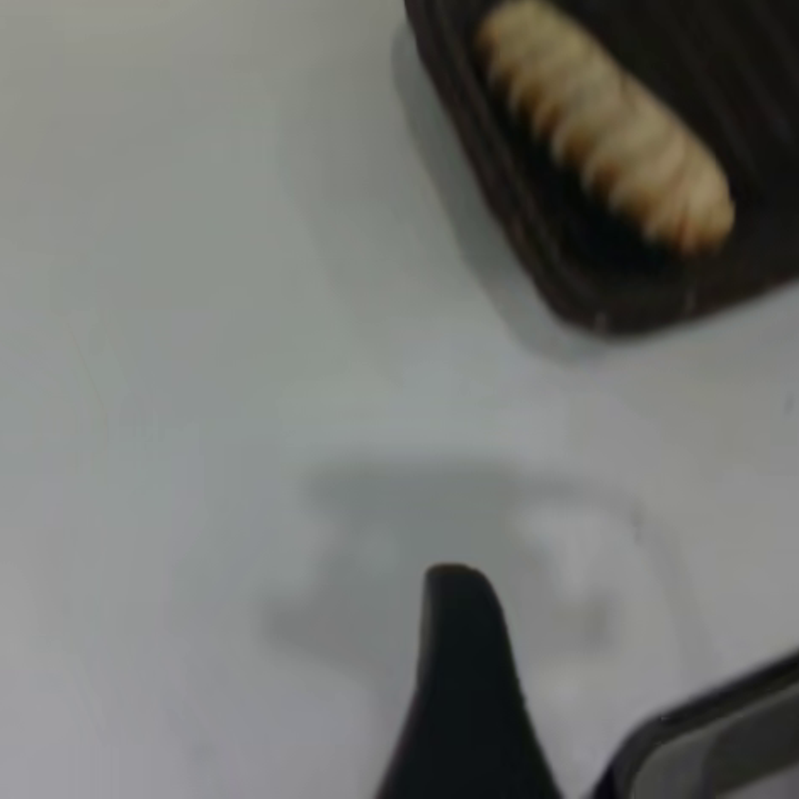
Roughly how long would you say the bread at pixel <604, 119> is? Roughly is fine. Write numbers in words. One hundred forty-three millimetres
